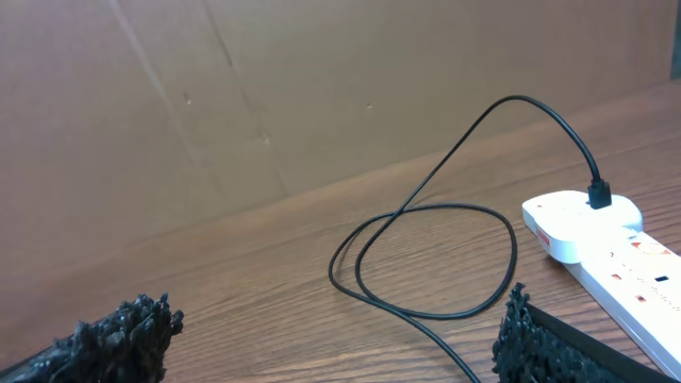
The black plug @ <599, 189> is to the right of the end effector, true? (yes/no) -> Yes
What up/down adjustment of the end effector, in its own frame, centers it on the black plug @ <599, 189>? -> Down by 4.0 cm
